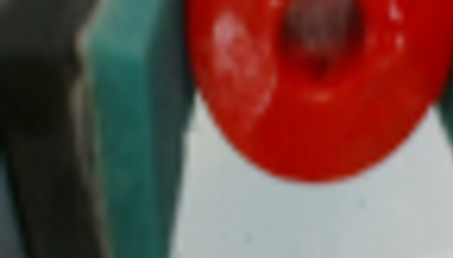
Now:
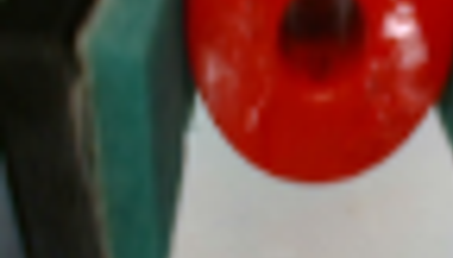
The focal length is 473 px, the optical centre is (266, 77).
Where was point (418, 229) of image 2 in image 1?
out of view
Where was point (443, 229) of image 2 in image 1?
out of view
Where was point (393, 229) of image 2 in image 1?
out of view
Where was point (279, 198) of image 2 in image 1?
out of view
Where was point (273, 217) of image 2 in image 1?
out of view
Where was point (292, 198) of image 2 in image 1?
out of view
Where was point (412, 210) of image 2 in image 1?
out of view
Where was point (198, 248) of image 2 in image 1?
out of view
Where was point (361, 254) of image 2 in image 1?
out of view
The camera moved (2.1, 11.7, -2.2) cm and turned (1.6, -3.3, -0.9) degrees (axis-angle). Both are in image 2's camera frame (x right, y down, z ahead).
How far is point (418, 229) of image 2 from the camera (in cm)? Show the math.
In image 1: out of view, so can't triangulate
Depth ~ 30.9 cm
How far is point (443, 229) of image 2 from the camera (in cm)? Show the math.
In image 1: out of view, so can't triangulate
Depth ~ 31.0 cm
